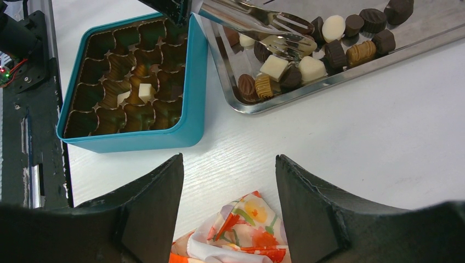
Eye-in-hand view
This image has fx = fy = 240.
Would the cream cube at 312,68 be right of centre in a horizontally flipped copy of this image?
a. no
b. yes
a. no
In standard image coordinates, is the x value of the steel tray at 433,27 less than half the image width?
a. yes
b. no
b. no
